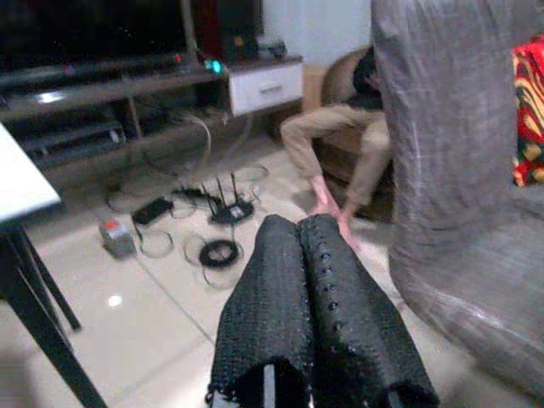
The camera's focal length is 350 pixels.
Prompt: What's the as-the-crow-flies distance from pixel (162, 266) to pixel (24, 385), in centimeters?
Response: Close to 50.1 centimeters.

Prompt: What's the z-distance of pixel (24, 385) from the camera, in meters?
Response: Close to 0.902 meters.

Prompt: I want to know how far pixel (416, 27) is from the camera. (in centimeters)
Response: Close to 53.3 centimeters.

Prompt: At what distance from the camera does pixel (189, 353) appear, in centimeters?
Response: Maybe 95.8 centimeters.

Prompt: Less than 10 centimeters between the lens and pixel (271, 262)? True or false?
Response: True

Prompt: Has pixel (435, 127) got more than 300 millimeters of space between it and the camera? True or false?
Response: True

